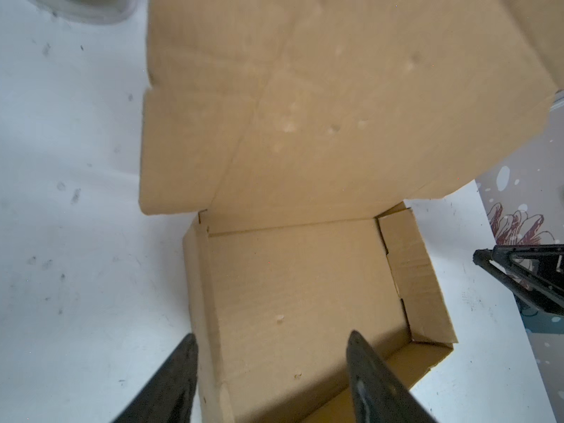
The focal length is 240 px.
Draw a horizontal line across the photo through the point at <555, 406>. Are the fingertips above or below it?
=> above
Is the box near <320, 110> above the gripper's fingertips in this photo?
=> yep
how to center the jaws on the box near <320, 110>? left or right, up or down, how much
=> right by 0.024 m and up by 0.075 m
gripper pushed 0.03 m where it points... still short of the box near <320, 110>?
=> yep
